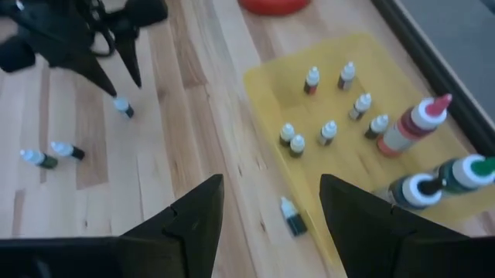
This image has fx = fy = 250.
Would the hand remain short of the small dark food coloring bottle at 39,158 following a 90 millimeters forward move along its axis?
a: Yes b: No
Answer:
a
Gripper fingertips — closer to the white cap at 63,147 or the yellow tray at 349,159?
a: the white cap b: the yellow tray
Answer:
b
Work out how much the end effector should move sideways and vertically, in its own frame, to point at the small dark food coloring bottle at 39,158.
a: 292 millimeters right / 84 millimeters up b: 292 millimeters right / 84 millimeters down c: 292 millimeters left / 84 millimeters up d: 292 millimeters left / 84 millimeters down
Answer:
d
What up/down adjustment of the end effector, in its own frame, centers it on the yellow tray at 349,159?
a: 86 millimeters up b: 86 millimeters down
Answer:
b
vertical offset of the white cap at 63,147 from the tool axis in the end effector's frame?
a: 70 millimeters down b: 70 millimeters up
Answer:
a
